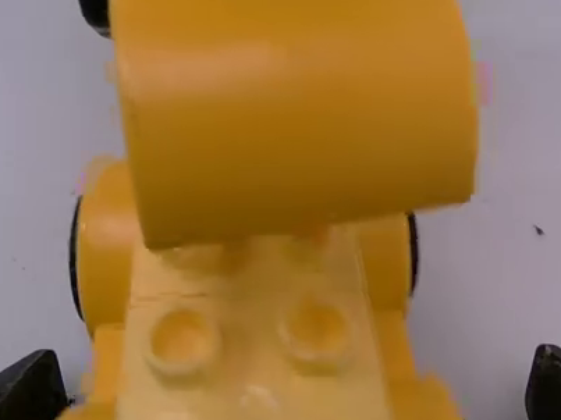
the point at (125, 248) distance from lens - 79 millimetres.
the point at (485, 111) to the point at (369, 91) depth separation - 105 millimetres.
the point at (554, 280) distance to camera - 121 millimetres.
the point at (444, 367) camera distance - 109 millimetres.
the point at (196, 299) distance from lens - 63 millimetres.
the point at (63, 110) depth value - 154 millimetres.
